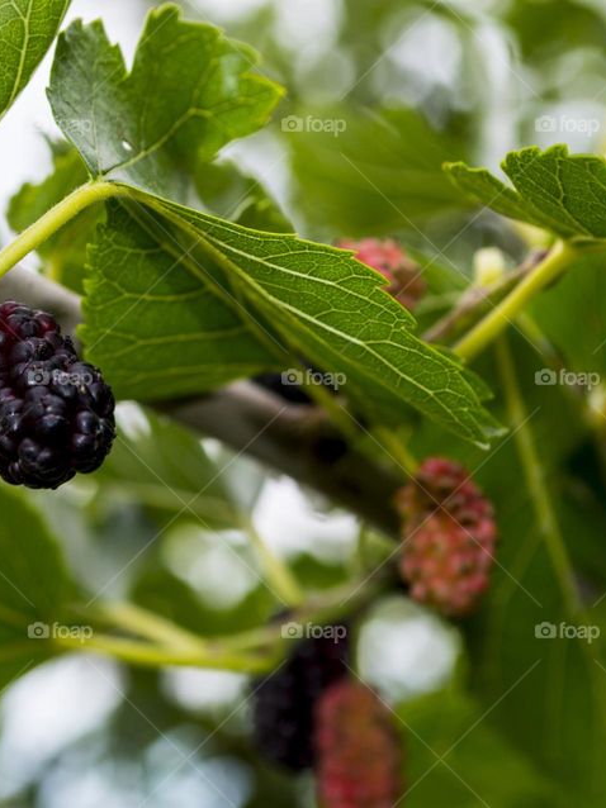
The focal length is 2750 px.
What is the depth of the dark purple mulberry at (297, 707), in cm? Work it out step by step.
Edge pixels: (342, 622), (284, 771)
Real size ~ 2.2 cm
Apparent size = sqrt((342 - 284)**2 + (771 - 622)**2) = 160 px
Depth = focal length * real size / apparent size = 2750 * 2.2 / 160 = 37.8 cm
